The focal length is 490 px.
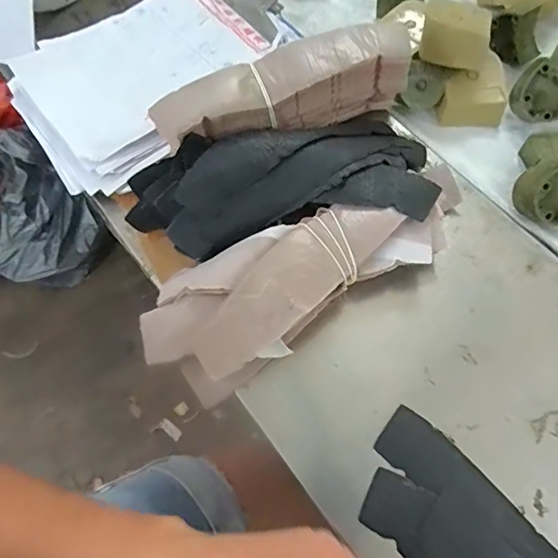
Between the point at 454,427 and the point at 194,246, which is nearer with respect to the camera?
the point at 454,427

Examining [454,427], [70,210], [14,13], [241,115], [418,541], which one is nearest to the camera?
[418,541]

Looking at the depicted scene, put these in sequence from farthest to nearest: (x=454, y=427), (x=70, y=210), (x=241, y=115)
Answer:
(x=70, y=210) > (x=241, y=115) > (x=454, y=427)

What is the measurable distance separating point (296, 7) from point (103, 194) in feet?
0.889

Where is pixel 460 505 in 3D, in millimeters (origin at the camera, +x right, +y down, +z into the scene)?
(102, 127, 273)

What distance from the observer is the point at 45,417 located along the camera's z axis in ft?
3.441

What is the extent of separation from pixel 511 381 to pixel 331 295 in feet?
0.409

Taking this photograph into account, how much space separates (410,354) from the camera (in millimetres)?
320

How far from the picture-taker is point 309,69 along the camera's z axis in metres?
0.328

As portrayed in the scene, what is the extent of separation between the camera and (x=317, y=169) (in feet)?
1.070

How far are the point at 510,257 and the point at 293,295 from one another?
0.542 feet

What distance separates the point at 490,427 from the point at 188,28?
39.5 centimetres

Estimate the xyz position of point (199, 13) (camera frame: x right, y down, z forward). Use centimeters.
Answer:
(-7.0, -23.4, 42.9)

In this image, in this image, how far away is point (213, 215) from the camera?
1.093 feet

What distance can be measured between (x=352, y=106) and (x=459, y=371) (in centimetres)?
21.0

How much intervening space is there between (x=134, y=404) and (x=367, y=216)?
33.23 inches

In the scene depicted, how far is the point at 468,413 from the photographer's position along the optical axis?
0.301 meters

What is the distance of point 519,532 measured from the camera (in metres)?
0.266

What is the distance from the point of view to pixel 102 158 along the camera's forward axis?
368mm

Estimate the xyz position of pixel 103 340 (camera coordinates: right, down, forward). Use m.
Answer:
(-0.388, 0.135, 1.080)

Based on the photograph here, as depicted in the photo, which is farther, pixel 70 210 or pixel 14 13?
pixel 70 210

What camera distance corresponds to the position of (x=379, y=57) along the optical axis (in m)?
0.335

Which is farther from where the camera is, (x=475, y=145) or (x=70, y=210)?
(x=70, y=210)
